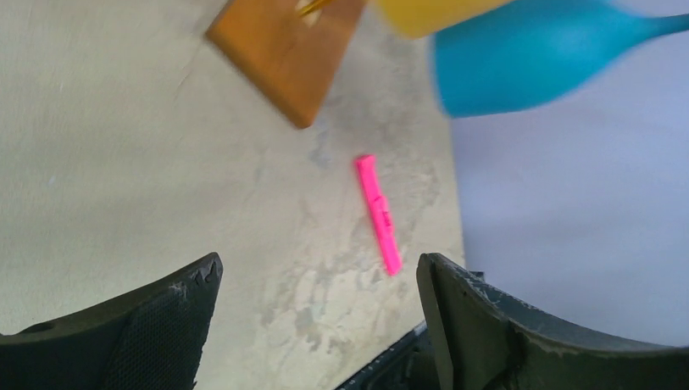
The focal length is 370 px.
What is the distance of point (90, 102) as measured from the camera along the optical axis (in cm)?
23.6

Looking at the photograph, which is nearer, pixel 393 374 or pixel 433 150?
pixel 393 374

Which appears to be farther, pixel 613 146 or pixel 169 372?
pixel 613 146

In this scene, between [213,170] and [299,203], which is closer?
[213,170]

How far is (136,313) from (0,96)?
0.663 ft

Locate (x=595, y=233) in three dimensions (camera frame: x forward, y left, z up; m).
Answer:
(0.573, -0.400, -0.062)

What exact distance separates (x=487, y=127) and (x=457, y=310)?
24.06 inches

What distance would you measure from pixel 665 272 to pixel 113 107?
704 mm

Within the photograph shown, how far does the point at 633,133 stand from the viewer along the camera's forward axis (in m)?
0.524

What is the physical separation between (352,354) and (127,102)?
0.332 meters

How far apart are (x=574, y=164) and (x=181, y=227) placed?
584 millimetres

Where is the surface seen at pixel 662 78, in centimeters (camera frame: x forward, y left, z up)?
(49.7, -43.8, 16.0)

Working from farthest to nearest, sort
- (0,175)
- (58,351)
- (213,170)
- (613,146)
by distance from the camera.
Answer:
(613,146) > (213,170) > (0,175) > (58,351)

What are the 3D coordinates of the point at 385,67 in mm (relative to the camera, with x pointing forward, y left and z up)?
(509, -57, 177)

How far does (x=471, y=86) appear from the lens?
0.232 metres

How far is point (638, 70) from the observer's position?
1.680 ft

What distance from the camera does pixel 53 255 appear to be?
214mm

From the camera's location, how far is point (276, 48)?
0.334 meters

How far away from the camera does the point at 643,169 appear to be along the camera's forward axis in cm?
52.2

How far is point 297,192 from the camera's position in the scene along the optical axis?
0.366 m

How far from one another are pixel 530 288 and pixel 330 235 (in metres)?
0.449

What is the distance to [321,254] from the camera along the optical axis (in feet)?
1.266

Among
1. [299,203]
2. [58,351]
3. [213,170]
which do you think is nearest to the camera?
[58,351]
